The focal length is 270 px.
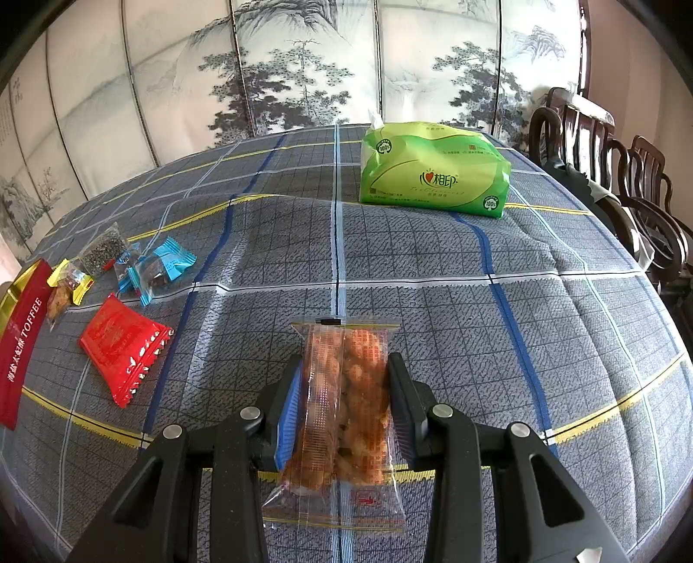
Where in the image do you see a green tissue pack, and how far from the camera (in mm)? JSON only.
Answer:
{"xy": [433, 173], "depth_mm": 224}

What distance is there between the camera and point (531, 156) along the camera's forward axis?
1010mm

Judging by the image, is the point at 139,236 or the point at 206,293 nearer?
the point at 206,293

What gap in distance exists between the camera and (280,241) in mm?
210

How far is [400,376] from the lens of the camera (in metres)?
0.094

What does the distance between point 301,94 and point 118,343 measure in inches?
39.78

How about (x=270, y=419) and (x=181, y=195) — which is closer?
(x=270, y=419)

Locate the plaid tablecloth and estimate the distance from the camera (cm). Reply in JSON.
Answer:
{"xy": [433, 303], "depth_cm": 17.0}

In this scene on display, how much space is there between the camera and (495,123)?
3.084ft

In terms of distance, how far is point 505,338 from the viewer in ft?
0.493

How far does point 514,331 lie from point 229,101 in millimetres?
1099

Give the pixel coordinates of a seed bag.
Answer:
(102,256)

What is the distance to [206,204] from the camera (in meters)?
0.280

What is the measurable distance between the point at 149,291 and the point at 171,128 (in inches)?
41.77

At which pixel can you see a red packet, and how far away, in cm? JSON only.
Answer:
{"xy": [124, 347], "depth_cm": 14.0}

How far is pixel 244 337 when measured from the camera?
156 millimetres

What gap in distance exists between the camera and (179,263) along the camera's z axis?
0.662ft

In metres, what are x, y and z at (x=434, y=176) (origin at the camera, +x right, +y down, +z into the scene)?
(0.082, -0.109, 0.225)

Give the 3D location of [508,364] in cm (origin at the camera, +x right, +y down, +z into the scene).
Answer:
(9.8, 4.2, 13.8)

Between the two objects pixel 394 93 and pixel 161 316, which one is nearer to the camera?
pixel 161 316

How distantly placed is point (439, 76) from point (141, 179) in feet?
3.646

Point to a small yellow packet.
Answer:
(73, 282)
